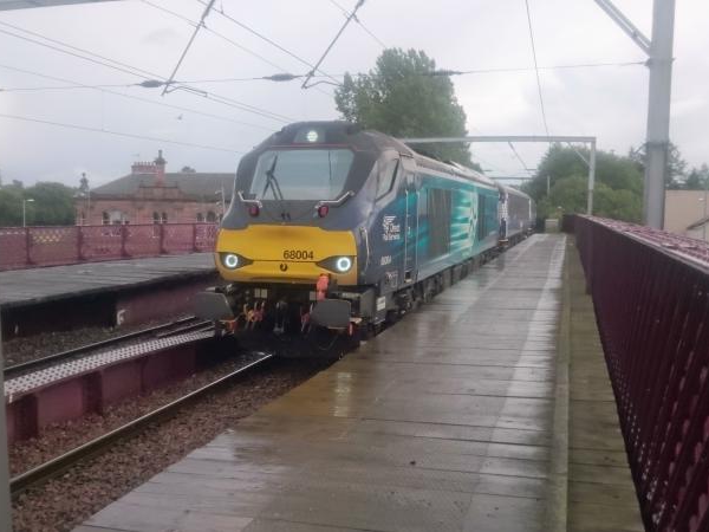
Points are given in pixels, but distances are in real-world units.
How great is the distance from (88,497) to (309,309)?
169 inches

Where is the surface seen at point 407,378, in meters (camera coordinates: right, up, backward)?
(0.54, -1.15, -7.39)

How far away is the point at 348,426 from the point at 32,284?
10.4 m

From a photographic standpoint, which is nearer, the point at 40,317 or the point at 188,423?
the point at 188,423

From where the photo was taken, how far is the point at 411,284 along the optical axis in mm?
11510

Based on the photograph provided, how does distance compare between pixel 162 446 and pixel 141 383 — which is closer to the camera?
pixel 162 446

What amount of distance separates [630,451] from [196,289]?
13.6m

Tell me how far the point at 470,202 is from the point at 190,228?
11009 millimetres

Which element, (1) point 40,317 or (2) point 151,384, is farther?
(1) point 40,317

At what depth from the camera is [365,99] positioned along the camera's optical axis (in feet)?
196

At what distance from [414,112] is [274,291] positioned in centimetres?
4925

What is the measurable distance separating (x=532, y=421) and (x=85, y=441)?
4676 mm

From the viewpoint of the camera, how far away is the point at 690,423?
2.71 meters

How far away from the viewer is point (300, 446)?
535cm

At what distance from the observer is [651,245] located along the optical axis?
453 cm

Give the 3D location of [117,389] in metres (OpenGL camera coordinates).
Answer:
(-3.01, -1.57, -9.29)

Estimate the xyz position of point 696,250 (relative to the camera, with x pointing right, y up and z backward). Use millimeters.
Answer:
(1940, 91, -4082)

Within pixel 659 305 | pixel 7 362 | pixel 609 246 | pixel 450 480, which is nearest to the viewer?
pixel 659 305

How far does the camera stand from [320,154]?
32.6ft

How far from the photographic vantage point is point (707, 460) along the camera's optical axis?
7.81 ft

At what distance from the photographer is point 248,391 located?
9.52 m

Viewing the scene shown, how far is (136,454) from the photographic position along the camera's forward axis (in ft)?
23.1

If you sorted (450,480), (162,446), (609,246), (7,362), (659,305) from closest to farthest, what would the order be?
(659,305), (450,480), (162,446), (609,246), (7,362)
